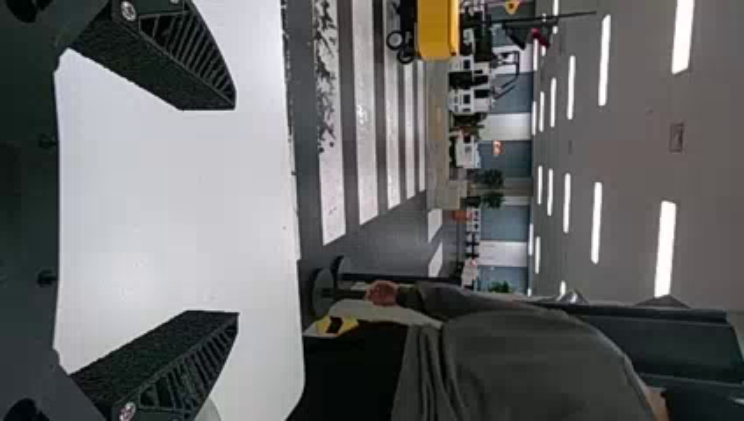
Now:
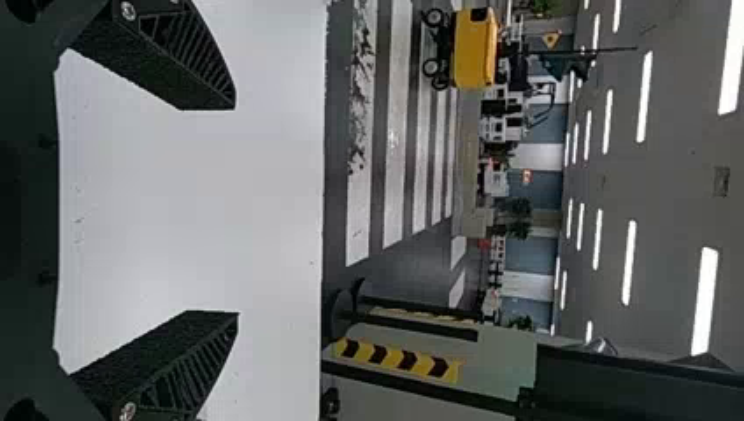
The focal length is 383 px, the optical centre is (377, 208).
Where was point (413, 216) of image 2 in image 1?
[387, 191]
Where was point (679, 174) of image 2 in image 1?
[639, 134]
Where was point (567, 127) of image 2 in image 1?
[533, 95]
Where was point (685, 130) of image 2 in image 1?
[643, 91]
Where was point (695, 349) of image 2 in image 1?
[658, 293]
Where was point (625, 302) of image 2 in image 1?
[594, 261]
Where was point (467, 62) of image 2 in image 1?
[431, 33]
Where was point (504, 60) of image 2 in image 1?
[468, 31]
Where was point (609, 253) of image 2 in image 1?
[578, 215]
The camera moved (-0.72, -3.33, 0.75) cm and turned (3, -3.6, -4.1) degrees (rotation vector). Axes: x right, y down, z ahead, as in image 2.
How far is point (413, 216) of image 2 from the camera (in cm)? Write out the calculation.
Match in image 1: (387, 191)
Lens distortion: small
With the camera's turn undone = (387, 191) rotated by (-3, 3.6, 4.1) degrees = (412, 213)
Parallax in y = 213 - 216 = -3 px, too small to triangulate
Depth by eye ≈ 403.7 cm
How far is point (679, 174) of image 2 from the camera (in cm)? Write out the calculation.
Match in image 1: (639, 134)
Lens distortion: small
With the camera's turn undone = (639, 134) rotated by (-3, 3.6, 4.1) degrees = (678, 172)
Parallax in y = 172 - 174 = -2 px, too small to triangulate
Depth by eye ≈ 406.4 cm
